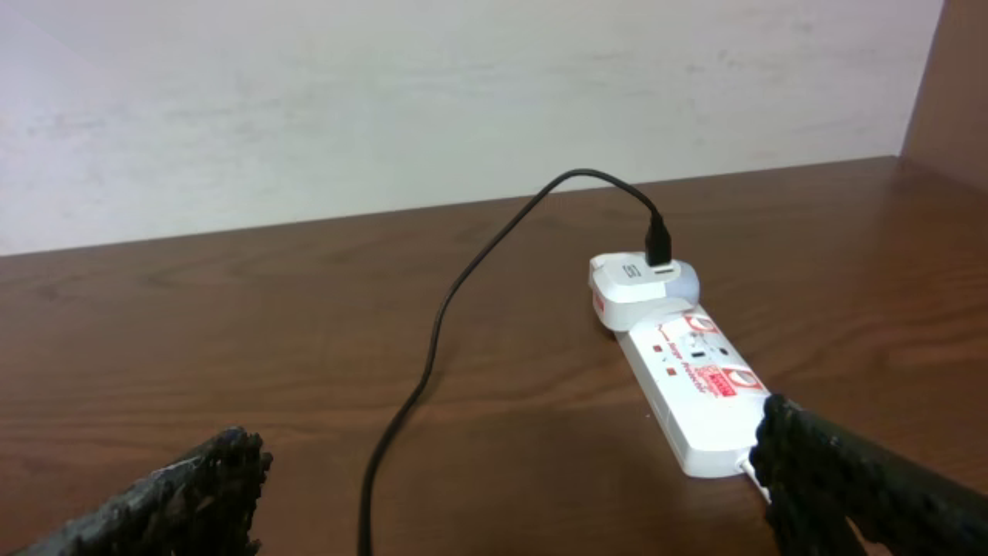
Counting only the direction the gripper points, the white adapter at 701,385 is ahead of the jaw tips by 6.5 inches.
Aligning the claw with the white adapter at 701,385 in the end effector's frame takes 4.8 inches to the right and 4.2 inches down.
